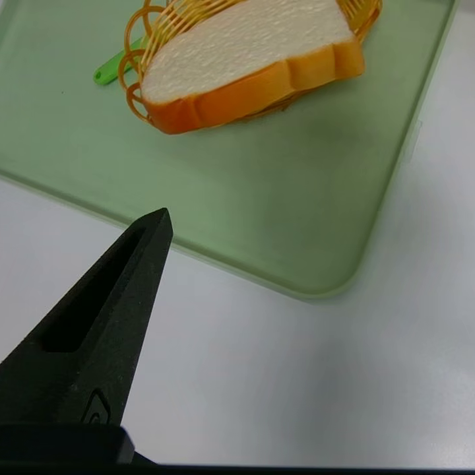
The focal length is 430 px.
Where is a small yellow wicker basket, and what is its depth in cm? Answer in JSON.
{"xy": [159, 31], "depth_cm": 29.6}
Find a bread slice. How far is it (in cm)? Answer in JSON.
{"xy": [276, 47], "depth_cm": 23.2}
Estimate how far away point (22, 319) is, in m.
0.337
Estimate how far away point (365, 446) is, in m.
0.263
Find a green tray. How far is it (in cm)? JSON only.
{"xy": [268, 183], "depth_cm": 30.5}
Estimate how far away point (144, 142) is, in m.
0.335
